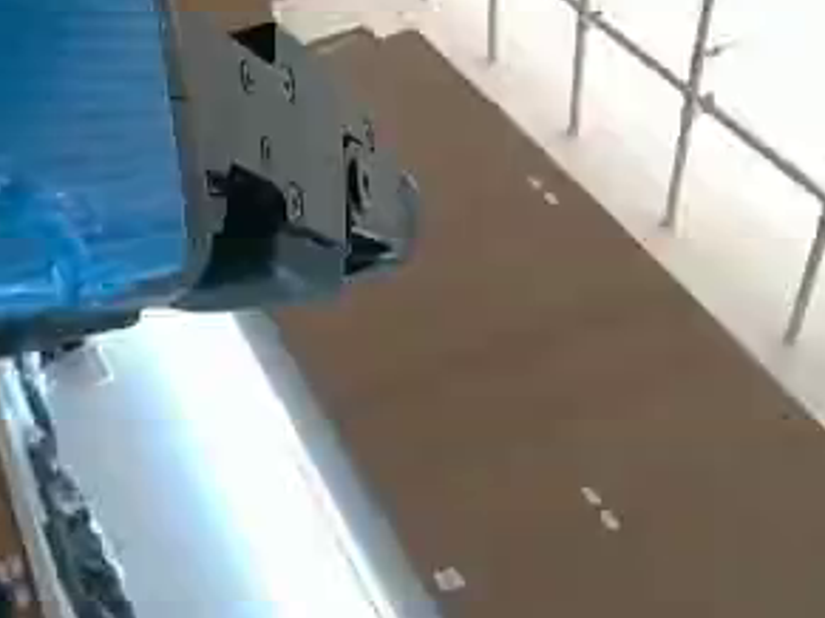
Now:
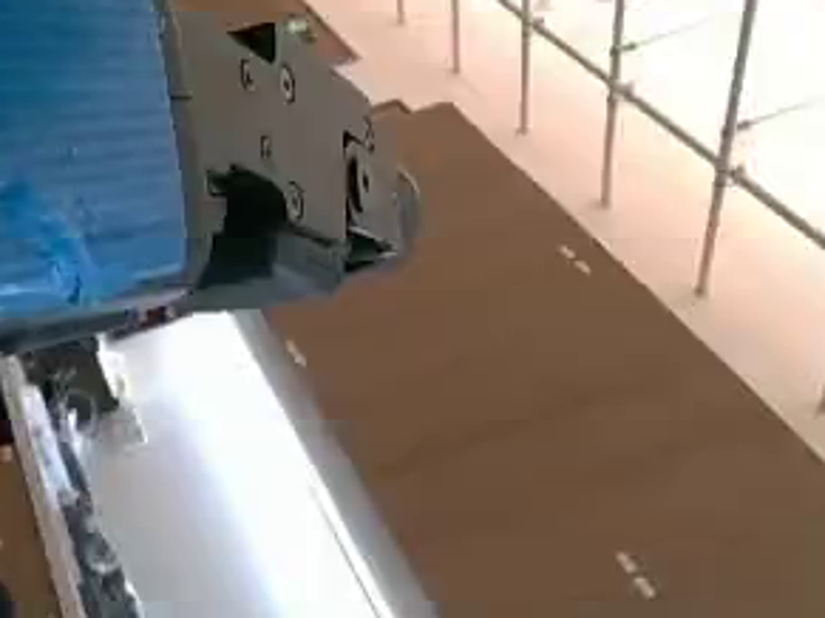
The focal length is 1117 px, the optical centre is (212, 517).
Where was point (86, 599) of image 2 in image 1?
[51, 538]
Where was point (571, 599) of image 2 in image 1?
[536, 533]
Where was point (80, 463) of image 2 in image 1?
[44, 401]
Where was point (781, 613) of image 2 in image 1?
[742, 545]
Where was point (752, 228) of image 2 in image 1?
[721, 157]
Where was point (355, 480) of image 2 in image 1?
[321, 416]
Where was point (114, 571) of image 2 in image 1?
[80, 510]
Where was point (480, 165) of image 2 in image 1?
[447, 94]
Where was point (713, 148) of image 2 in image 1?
[682, 76]
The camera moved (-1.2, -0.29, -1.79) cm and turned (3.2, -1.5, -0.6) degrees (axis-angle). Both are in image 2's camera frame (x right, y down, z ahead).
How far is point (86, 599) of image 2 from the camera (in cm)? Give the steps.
Same point in image 1: (51, 538)
Lens distortion: small
Corrected for the turn = (51, 538) rotated by (-3.2, 1.5, 0.6) degrees = (80, 599)
Parallax in x = 80 - 86 = -6 px, too small to triangulate
Estimated depth ~ 259.9 cm
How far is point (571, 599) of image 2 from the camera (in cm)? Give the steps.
Same point in image 1: (536, 533)
Lens distortion: small
Corrected for the turn = (536, 533) rotated by (-3.2, 1.5, 0.6) degrees = (568, 599)
Parallax in x = 568 - 571 = -3 px, too small to triangulate
Estimated depth ~ 237.4 cm
